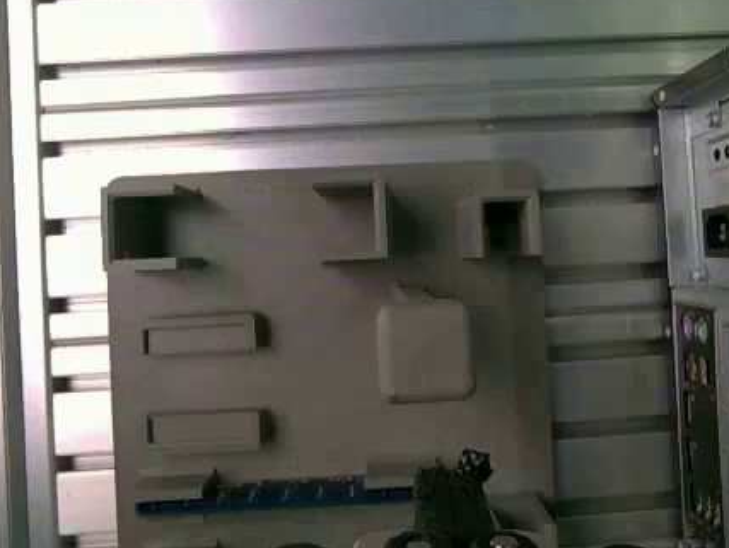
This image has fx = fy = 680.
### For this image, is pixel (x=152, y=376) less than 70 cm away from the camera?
Yep.

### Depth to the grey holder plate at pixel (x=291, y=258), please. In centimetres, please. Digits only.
35.8

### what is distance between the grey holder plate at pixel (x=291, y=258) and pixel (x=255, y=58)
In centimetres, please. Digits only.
11.1

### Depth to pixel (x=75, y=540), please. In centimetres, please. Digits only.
37.3

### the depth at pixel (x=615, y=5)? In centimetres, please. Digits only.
35.9

